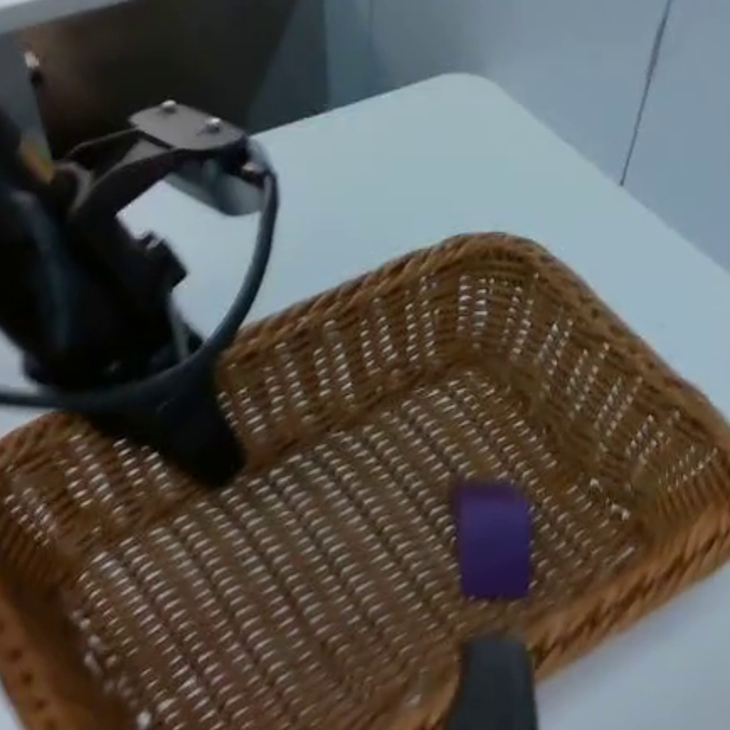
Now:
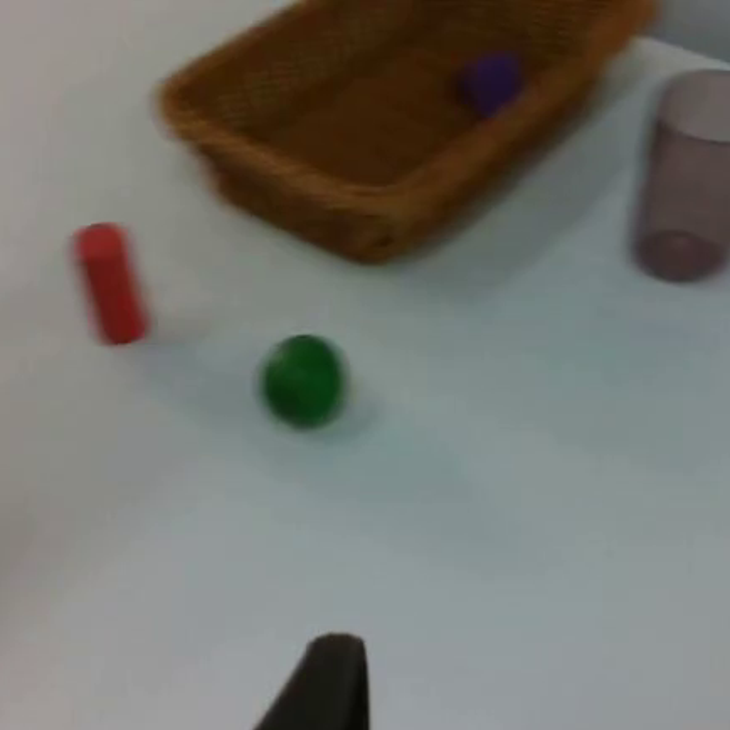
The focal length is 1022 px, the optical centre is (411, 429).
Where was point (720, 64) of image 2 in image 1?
out of view
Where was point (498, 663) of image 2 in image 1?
out of view
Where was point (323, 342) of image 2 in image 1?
out of view
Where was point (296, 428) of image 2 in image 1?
out of view
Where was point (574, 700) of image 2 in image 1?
out of view
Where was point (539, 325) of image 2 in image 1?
out of view
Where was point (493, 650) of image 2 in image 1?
out of view
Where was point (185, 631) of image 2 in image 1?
out of view
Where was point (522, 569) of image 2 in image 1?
out of view
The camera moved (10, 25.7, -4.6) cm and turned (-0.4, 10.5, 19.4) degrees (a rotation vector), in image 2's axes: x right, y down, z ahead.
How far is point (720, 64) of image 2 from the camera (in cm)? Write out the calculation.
Same point in image 1: out of view, so can't triangulate
Depth: about 75.5 cm
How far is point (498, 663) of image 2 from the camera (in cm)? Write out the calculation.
Same point in image 1: out of view, so can't triangulate
Depth: about 43.1 cm
